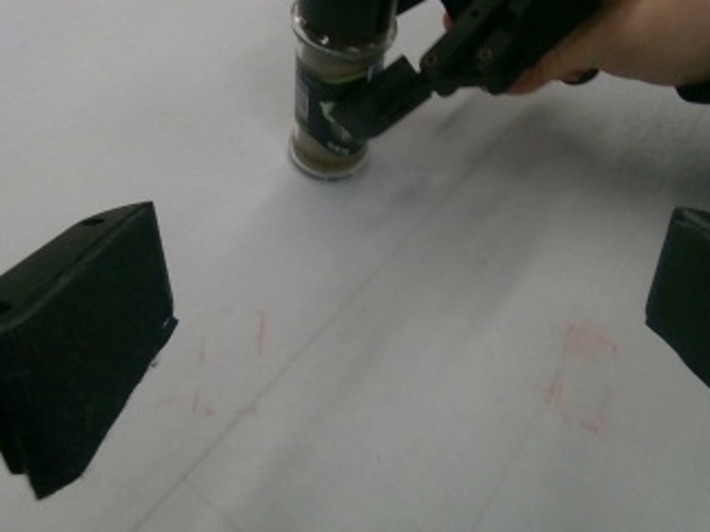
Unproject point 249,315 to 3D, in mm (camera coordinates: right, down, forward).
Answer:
(-44, 21, 204)

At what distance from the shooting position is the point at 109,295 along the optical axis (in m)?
0.07

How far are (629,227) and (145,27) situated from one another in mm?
301

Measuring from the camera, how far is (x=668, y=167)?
285mm

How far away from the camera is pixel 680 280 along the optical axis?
7.8 cm

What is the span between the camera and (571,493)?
181 millimetres

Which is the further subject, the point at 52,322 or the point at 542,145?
the point at 542,145

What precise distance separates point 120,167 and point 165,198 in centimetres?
2.9

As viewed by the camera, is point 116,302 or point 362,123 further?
point 362,123

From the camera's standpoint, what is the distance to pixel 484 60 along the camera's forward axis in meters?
0.17

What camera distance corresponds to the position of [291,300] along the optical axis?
210 millimetres

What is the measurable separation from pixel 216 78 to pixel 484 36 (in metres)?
0.16

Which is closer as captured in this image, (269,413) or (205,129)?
(269,413)

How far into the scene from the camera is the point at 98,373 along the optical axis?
71mm

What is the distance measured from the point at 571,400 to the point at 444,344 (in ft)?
0.19

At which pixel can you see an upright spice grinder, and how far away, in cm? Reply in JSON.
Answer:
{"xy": [331, 100], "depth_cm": 20.1}

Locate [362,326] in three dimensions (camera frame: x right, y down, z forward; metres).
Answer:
(0.004, 0.026, 0.207)

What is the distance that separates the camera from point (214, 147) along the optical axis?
24.9 centimetres
